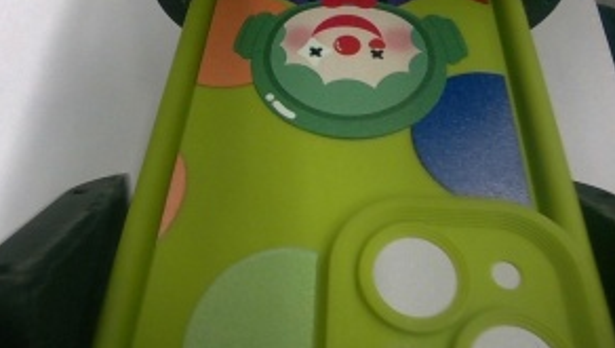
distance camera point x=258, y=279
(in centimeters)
~6.3 centimeters

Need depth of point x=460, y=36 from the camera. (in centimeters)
~8.5 centimeters

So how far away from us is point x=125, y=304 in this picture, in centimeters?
~6.1 centimeters

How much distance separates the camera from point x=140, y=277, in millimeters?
~63 millimeters

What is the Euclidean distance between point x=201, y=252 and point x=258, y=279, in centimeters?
~0.9 centimeters

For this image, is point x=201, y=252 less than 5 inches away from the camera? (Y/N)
Y

